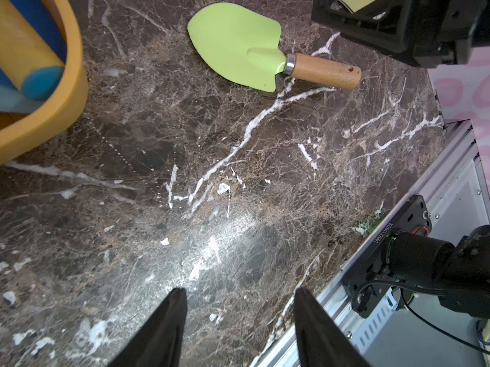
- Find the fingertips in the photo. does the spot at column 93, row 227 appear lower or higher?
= higher
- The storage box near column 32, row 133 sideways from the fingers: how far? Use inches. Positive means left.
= +4.3
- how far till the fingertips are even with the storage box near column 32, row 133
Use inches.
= 1.7
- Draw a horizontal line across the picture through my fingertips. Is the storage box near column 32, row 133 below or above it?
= above
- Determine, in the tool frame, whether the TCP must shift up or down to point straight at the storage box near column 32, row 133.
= up
